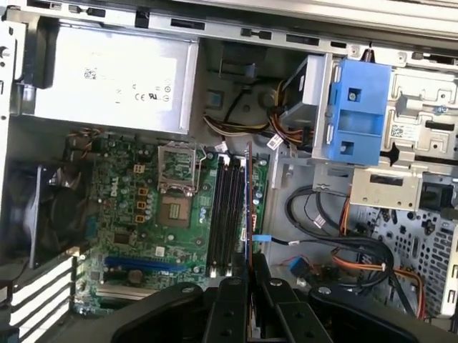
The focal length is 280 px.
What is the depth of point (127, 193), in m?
0.38
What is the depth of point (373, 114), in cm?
23.0
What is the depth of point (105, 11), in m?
0.22
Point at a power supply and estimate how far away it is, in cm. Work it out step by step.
Pixel: (107, 81)
Edge pixels: (54, 72), (185, 88)
Span in the image = sqrt((185 - 54)^2 + (88 - 72)^2) = 132 px
Real span: about 10.9 cm
Depth = focal length * real span / span in the image = 280 * 10.9 / 132 = 23.1 cm
